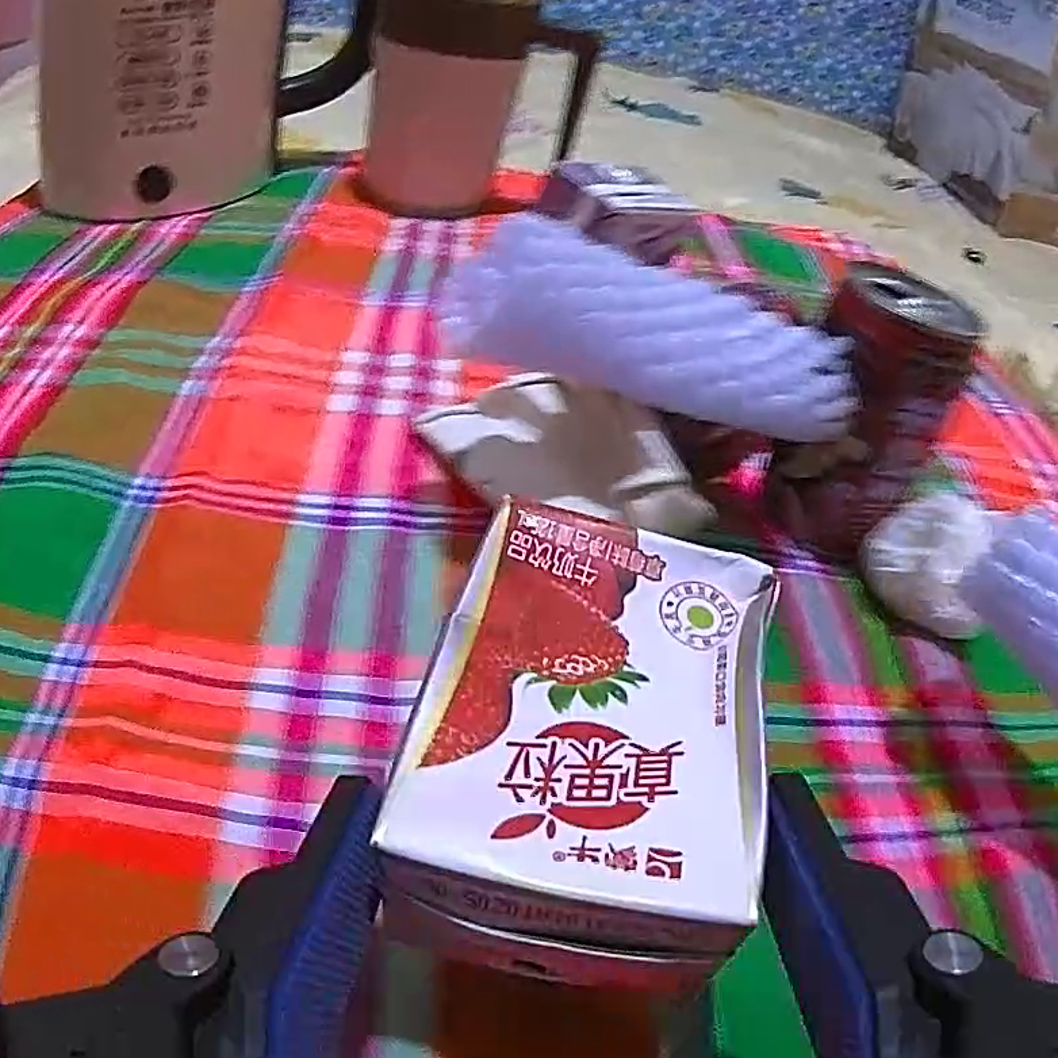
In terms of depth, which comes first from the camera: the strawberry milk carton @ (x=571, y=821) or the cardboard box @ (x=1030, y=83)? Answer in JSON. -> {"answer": "strawberry milk carton"}
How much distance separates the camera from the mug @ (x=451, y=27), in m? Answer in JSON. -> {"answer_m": 0.338}
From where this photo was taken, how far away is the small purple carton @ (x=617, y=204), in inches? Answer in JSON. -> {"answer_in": 10.3}
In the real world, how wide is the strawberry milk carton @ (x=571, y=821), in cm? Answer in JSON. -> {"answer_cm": 4.9}
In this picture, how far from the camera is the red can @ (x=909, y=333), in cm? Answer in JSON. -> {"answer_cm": 21.1}
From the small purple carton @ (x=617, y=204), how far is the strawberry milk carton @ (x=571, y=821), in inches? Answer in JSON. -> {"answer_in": 8.8}
